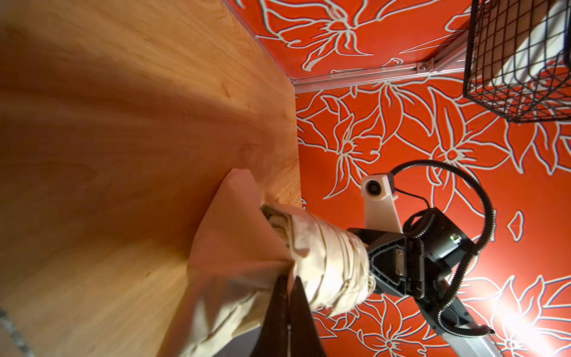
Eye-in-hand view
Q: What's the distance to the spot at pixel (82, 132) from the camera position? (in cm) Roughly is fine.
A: 9 cm
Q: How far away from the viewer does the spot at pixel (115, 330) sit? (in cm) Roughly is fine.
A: 10 cm
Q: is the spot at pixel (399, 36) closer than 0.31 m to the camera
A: No
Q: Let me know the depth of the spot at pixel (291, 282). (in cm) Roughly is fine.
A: 9 cm
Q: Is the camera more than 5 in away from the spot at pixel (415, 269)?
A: Yes
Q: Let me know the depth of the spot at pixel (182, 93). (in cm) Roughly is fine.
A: 15 cm
